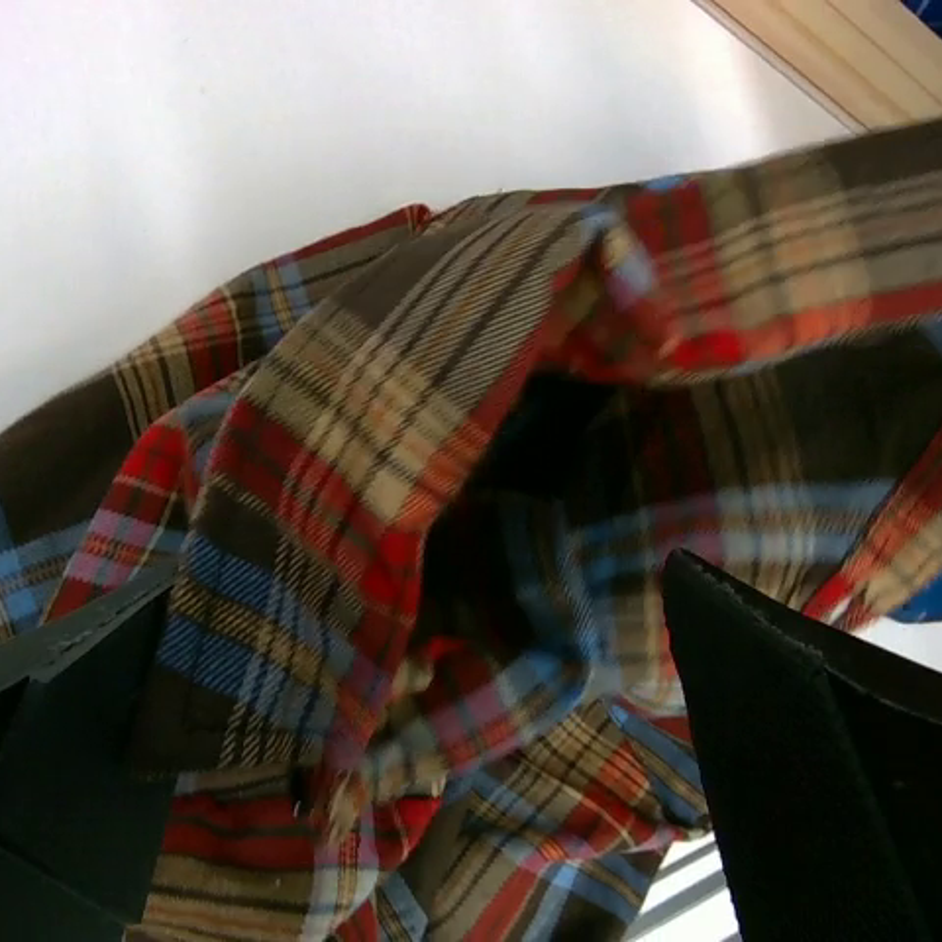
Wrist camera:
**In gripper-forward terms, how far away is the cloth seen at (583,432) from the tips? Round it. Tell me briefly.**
Around 0.06 meters forward.

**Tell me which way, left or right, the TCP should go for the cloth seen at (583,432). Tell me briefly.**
Right, I think.

